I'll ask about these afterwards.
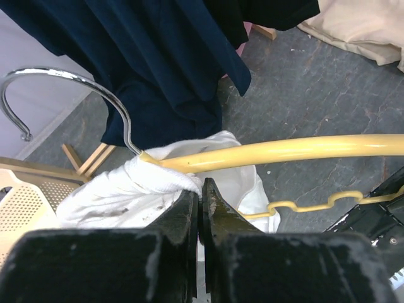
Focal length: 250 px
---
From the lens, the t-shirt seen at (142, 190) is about fourteen centimetres away.
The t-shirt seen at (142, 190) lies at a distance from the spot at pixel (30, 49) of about sixty-six centimetres.
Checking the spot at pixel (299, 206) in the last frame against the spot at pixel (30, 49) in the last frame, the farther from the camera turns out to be the spot at pixel (30, 49) in the last frame.
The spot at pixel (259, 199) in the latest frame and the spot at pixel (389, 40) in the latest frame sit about thirty-seven centimetres from each other.
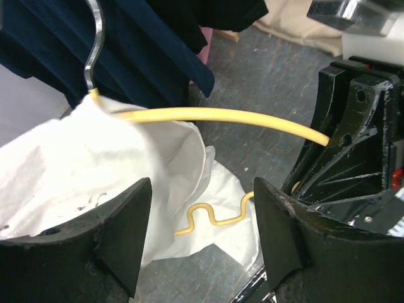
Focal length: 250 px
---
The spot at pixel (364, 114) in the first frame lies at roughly forty-eight centimetres from the camera.
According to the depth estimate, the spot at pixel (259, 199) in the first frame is forty-eight centimetres from the camera.
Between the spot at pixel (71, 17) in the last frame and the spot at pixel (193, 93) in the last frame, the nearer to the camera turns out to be the spot at pixel (71, 17) in the last frame.
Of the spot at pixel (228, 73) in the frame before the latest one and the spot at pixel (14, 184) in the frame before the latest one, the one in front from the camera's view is the spot at pixel (228, 73) in the frame before the latest one.
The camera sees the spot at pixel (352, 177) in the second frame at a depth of twenty centimetres.
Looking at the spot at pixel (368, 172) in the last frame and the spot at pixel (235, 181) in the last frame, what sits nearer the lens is the spot at pixel (368, 172) in the last frame.
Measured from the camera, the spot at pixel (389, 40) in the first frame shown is forty-four centimetres away.
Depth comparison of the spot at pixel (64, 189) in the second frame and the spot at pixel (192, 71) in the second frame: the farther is the spot at pixel (192, 71) in the second frame.
